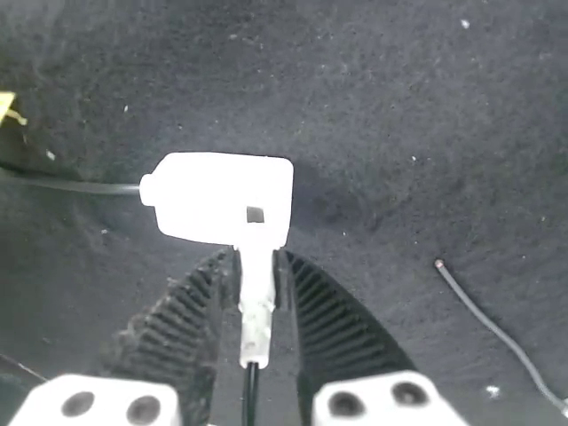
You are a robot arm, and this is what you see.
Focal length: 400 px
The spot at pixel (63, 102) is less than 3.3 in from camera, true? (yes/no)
no
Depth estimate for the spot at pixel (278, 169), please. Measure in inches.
Estimated at 5.6 in.
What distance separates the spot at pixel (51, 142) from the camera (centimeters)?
Depth: 15.2 cm.
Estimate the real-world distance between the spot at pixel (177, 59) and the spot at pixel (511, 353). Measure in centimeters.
Roughly 20.0 cm.
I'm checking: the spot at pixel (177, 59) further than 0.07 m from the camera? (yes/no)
yes
